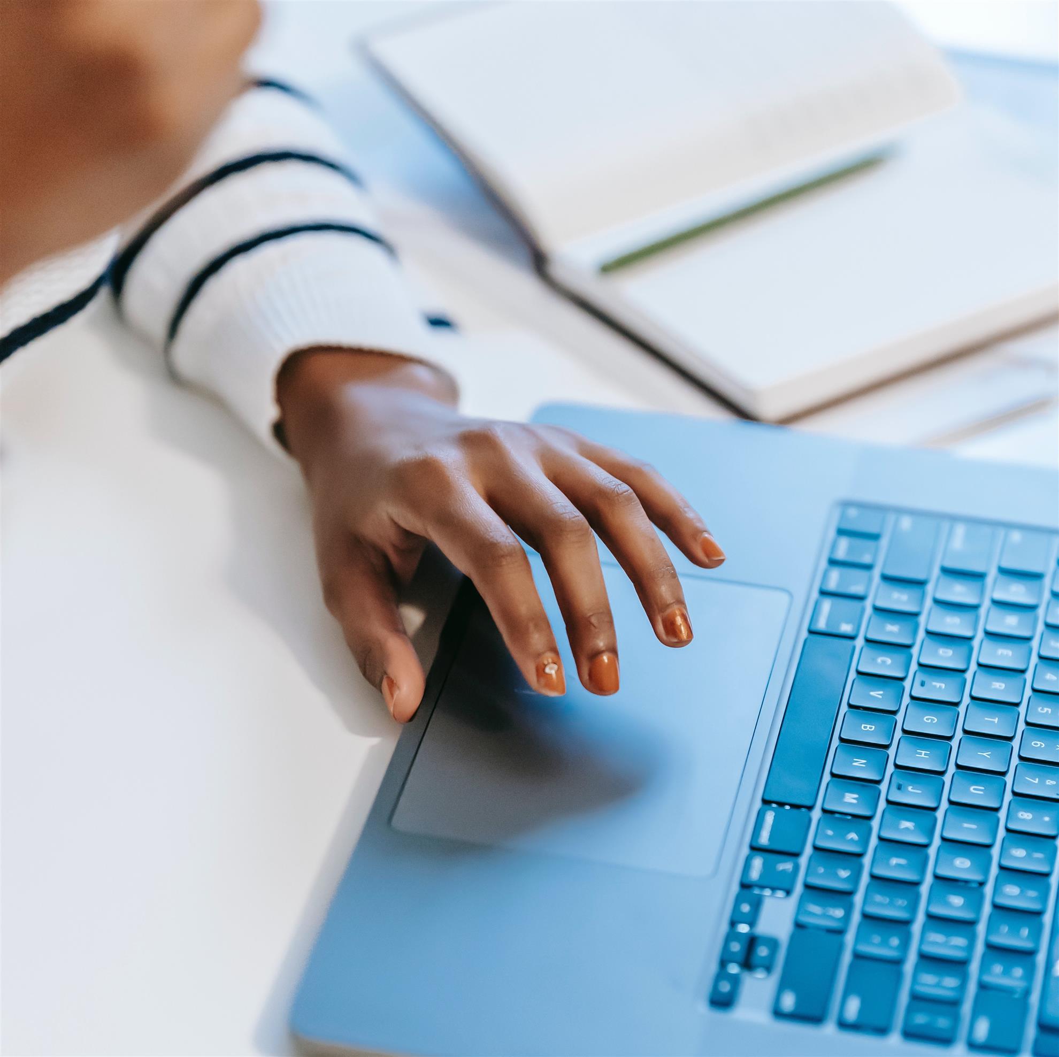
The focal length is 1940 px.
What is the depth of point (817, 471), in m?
0.76
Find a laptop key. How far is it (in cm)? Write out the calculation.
Location: (808, 722)
Edge pixels: (787, 803), (831, 637)
Span in pixels = sqrt((831 - 787)^2 + (803 - 637)^2) = 172 px
Actual span: about 5.8 cm
Depth = focal length * actual span / span in pixels = 1940 * 5.8 / 172 = 65.4 cm
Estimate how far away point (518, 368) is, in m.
0.85
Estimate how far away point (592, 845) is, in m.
0.64
